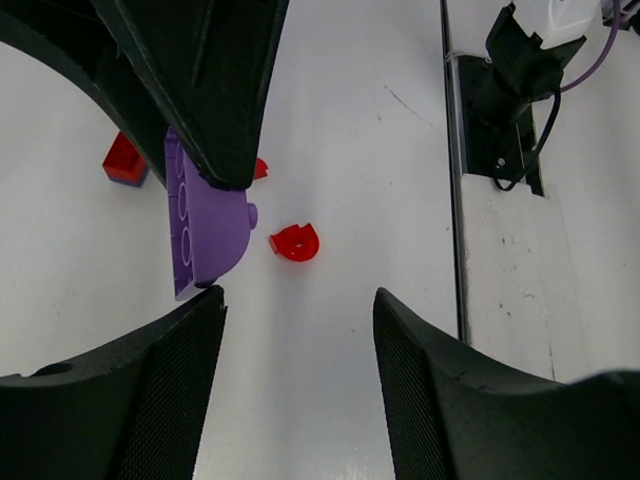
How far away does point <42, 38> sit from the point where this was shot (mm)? approx. 151 millimeters
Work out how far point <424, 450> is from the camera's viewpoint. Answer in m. approx. 0.079 meters
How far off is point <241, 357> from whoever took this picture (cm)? approx. 38.1 centimeters
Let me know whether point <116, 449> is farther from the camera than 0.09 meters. no
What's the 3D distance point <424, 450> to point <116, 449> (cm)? approx. 5.6 centimeters
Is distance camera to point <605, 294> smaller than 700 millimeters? yes
